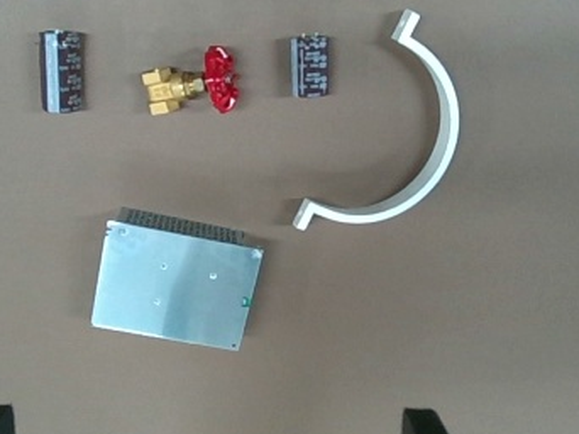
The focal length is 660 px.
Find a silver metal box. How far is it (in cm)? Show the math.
Position in the image: (178, 280)
Edge pixels: (99, 265), (253, 292)
Span in pixels = √((253 - 99)² + (292 - 265)²) = 156 px
Physical span ≈ 13.0 cm
Depth = focal length · physical span / span in pixels = 660 · 13.0 / 156 = 55.0 cm
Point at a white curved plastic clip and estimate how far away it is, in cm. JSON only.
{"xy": [422, 183], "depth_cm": 55.4}
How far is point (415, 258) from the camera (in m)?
0.60
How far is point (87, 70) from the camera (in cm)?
53.3
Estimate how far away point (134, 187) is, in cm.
56.3
